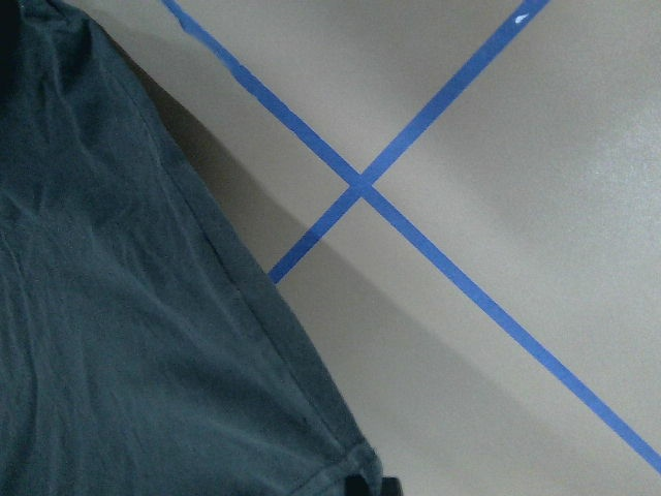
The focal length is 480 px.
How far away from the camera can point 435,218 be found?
12.03 inches

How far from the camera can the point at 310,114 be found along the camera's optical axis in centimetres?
29.5

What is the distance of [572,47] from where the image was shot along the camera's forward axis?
0.844 feet

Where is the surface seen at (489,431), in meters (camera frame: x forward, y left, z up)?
(0.357, -0.117, -0.138)

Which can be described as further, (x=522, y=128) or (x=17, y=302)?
(x=17, y=302)

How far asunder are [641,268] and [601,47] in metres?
0.14

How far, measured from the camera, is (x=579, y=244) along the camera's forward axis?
296 millimetres

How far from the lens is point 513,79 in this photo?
0.27 m

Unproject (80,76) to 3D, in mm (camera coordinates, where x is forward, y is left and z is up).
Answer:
(302, 160, 108)

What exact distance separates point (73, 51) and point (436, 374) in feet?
1.06

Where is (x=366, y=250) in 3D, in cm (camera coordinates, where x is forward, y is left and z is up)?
(32.2, -2.3, -0.3)

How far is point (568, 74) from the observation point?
0.26 metres

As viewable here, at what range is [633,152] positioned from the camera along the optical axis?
271mm

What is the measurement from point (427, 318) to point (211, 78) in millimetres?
213

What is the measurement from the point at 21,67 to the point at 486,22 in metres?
0.28

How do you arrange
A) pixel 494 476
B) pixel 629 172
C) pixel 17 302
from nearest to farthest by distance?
pixel 629 172
pixel 17 302
pixel 494 476

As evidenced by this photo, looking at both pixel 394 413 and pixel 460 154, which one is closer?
pixel 460 154

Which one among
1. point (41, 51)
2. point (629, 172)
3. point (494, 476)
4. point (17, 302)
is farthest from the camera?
point (494, 476)

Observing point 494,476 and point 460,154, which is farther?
point 494,476

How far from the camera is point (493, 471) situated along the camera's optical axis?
37.0cm

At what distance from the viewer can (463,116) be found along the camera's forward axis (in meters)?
0.28

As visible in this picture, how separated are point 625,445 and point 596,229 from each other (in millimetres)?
168

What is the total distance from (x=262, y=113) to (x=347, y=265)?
11.4 cm
